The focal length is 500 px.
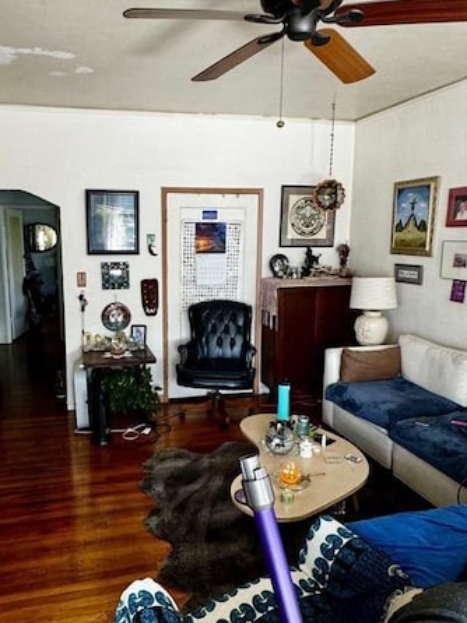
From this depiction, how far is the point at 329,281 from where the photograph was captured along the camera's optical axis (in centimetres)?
459

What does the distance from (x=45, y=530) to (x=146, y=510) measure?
0.57 meters

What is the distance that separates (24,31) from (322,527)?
2.71 m

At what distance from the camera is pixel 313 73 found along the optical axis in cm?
332

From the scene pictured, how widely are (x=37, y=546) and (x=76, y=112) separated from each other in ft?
10.9

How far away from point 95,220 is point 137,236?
394 millimetres

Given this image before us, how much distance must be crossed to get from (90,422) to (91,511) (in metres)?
1.22

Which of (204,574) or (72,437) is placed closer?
(204,574)

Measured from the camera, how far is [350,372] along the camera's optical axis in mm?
3941

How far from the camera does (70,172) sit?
163 inches

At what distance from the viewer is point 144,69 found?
124 inches

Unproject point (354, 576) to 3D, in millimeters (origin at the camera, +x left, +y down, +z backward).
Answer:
(-380, 861, -1665)

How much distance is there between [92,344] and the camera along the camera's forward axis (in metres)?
4.14

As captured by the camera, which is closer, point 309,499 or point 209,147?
point 309,499

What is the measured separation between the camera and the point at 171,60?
9.86 ft

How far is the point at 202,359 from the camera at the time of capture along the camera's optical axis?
14.6ft

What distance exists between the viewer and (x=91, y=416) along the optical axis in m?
3.83

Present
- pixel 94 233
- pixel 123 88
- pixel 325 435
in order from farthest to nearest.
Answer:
pixel 94 233 → pixel 123 88 → pixel 325 435

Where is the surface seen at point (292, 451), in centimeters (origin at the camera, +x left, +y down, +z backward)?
(-30, 75, -269)

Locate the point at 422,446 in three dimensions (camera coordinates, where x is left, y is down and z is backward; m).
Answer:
(-1.05, 0.77, -2.96)

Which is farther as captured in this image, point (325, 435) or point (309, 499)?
point (325, 435)

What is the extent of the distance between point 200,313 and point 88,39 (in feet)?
8.12

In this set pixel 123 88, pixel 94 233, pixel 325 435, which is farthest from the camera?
pixel 94 233
